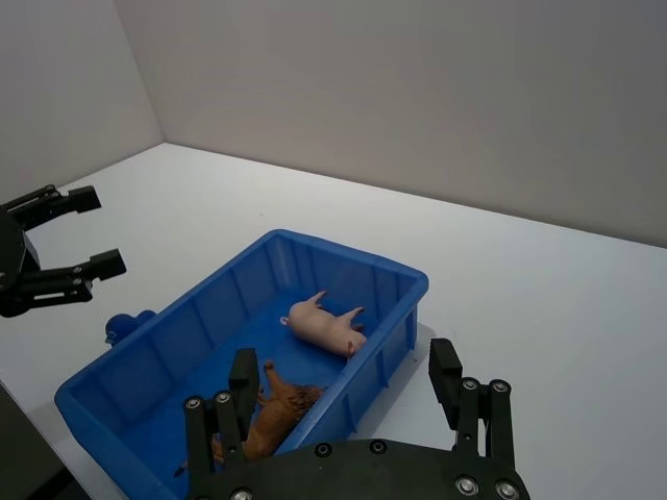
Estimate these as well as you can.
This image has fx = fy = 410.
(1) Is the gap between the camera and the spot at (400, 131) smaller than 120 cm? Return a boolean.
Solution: True
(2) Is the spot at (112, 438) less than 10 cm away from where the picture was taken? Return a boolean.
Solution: False
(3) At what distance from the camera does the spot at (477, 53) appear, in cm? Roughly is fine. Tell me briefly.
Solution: Somewhere near 45 cm.
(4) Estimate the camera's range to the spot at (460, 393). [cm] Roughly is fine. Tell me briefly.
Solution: Close to 15 cm.
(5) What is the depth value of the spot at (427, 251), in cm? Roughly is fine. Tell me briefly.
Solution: Somewhere near 48 cm.
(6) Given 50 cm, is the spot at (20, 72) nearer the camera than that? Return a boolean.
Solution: False
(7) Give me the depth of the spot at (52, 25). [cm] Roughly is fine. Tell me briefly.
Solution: Close to 71 cm.
